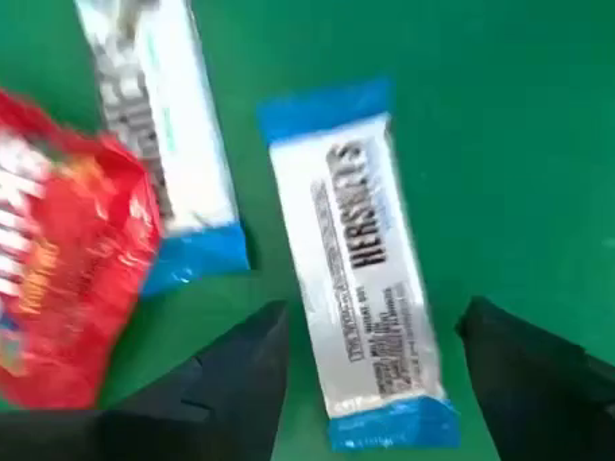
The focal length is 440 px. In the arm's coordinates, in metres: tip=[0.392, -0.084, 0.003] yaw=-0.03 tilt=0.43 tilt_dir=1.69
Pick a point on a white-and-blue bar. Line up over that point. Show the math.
White-and-blue bar: at (362, 299)
Spot straight below the gripper: (380, 314)
Gap right in the image ~ -0.005 m
Gap up in the image ~ 0.004 m
Image right, in the arm's axes = (cos(yaw), sin(yaw)) = (cos(-0.03), sin(-0.03)) = (1.000, -0.030)
Image up, in the arm's axes = (-sin(yaw), cos(yaw)) = (0.030, 1.000)
Move = gap right * image right + gap up * image up = -0.005 * (1.000, -0.030) + 0.004 * (0.030, 1.000) = (-0.005, 0.004) m
Target = tip + move = (0.392, -0.084) + (-0.005, 0.004) = (0.387, -0.080) m
Length of the move = sqrt((-0.005)**2 + 0.004**2) = 0.006 m
Lined up already (within 0.02 m)? 0.006 < 0.02, so yes
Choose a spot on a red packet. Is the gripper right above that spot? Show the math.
Red packet: at (15, 263)
Spot straight below the gripper: (380, 314)
Gap right in the image ~ -0.090 m
Gap up in the image ~ 0.012 m
Image right, in the arm's axes = (cos(yaw), sin(yaw)) = (cos(-0.03), sin(-0.03)) = (1.000, -0.030)
Image up, in the arm's axes = (-sin(yaw), cos(yaw)) = (0.030, 1.000)
Move = gap right * image right + gap up * image up = -0.090 * (1.000, -0.030) + 0.012 * (0.030, 1.000) = (-0.090, 0.015) m
Target = tip + move = (0.392, -0.084) + (-0.090, 0.015) = (0.302, -0.069) m
Length of the move = sqrt((-0.090)**2 + 0.015**2) = 0.091 m
Lined up (within 0.02 m)? 0.091 >= 0.02, so no
